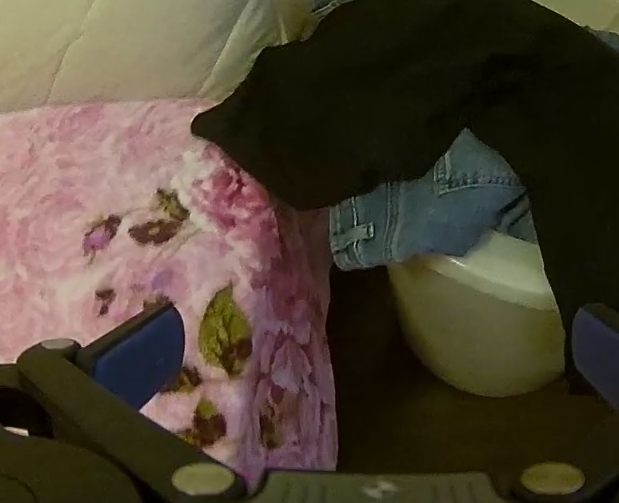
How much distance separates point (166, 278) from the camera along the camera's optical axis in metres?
0.514

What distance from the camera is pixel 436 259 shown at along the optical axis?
1.616ft

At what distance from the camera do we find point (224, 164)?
55.5 centimetres

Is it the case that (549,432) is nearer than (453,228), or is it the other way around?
(453,228)

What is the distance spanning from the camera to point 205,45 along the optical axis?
561mm

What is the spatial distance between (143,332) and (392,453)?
2.817ft

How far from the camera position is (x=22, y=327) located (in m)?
0.514

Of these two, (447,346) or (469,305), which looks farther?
(447,346)

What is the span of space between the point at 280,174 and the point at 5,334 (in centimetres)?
30.7

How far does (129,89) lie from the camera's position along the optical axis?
59.9cm

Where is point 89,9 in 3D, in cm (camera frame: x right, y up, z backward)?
(-23.0, 23.5, -53.8)

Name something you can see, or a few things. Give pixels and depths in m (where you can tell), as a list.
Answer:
- cream tub (474,334)
- black garment (470,109): 0.483 m

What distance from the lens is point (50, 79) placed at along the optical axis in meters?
0.595

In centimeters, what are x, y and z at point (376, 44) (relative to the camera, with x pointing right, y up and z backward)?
(5.9, 18.6, -51.2)

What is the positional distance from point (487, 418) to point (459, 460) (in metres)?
0.083

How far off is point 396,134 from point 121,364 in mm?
405

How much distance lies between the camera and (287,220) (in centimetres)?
57.8

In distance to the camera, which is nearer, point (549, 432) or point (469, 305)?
point (469, 305)
